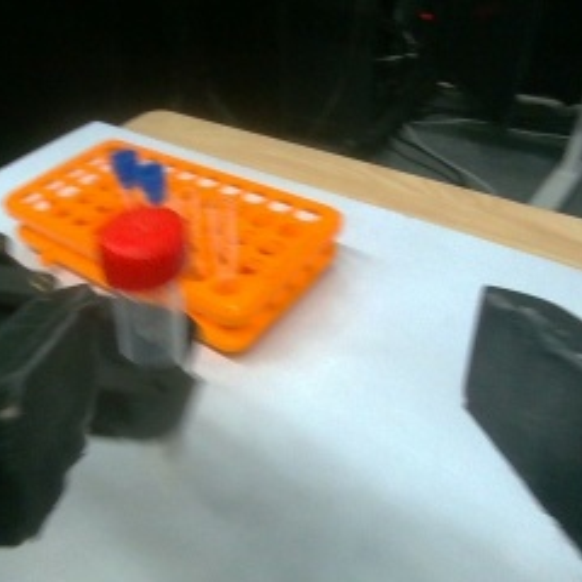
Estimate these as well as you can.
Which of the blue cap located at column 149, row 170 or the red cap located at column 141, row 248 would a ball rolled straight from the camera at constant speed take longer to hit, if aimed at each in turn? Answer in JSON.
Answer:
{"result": "the blue cap"}
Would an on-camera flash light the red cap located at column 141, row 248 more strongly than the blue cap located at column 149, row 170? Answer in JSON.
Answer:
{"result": "yes"}
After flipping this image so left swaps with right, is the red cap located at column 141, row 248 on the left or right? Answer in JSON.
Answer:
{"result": "right"}
